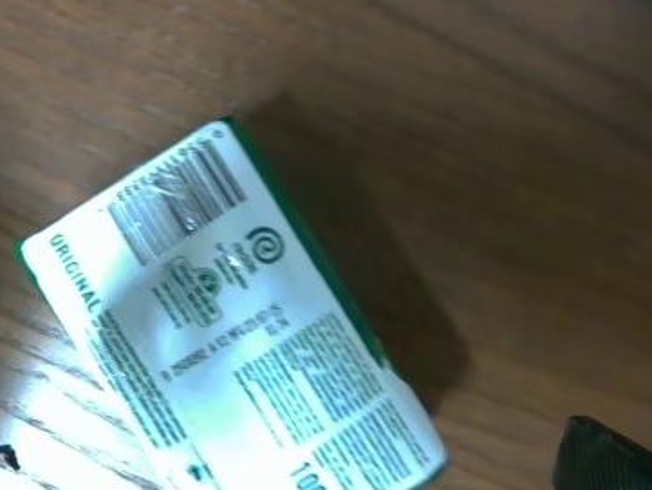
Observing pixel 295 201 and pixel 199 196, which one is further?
pixel 295 201

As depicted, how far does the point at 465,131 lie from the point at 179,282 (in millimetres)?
77

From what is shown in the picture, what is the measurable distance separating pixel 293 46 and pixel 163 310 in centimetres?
7.1

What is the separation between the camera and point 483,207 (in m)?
0.146

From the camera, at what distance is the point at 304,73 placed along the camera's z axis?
142mm

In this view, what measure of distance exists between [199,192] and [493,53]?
7.9 cm

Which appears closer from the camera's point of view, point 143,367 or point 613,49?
point 143,367

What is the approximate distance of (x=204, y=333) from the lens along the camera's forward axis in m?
0.115

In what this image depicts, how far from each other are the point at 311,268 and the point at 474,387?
0.060 m

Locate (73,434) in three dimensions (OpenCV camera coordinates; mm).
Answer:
(-66, 49, 146)

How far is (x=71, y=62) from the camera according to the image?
0.455ft

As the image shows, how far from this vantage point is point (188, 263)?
114 millimetres

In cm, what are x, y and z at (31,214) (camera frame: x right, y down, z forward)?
(-7.5, -0.8, 14.1)

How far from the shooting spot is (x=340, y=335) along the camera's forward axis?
0.117 metres

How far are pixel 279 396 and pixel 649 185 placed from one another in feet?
0.333

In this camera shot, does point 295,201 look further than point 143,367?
Yes

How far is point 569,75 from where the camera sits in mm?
144

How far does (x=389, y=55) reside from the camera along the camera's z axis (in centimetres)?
14.2

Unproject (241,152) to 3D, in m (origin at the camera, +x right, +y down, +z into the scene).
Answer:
(-0.017, -0.018, 0.114)

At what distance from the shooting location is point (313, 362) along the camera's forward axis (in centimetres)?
11.6

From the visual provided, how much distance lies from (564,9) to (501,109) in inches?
1.05
